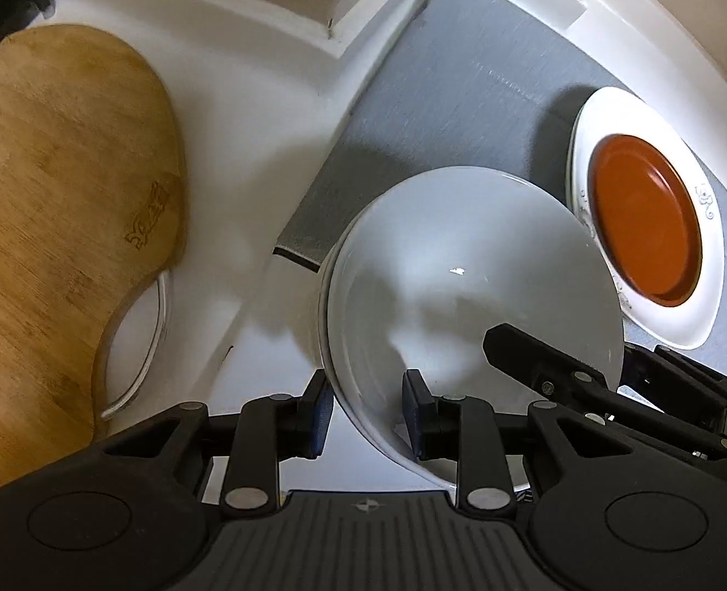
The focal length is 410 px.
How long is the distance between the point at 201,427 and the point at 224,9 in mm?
241

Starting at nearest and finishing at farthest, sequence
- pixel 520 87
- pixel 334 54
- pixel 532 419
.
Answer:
pixel 532 419
pixel 334 54
pixel 520 87

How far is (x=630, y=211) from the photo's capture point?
28.8 cm

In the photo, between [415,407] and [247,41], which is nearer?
[415,407]

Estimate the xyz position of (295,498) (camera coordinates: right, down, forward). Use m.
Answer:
(-0.012, 0.034, 0.064)

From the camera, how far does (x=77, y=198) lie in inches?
8.09

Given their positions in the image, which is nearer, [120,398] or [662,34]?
[120,398]

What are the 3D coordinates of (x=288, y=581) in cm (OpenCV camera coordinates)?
(-1.0, 3.8, 4.5)

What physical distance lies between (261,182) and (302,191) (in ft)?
0.085

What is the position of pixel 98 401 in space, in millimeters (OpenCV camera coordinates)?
(-157, 64, 204)

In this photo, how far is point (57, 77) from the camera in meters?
0.202

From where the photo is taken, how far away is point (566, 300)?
0.158 meters

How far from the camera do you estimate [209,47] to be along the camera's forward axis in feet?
0.786

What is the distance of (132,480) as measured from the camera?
6.1cm

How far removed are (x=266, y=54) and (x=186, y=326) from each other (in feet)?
0.583

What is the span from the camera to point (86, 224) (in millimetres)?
206

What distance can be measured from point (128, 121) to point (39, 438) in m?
0.209

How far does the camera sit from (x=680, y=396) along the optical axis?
0.137 meters

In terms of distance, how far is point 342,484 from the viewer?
0.230m

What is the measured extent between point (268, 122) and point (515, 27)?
0.757 feet

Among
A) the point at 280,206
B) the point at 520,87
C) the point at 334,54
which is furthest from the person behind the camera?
the point at 520,87

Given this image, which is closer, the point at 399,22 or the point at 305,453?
the point at 305,453

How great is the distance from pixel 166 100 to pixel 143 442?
228 millimetres
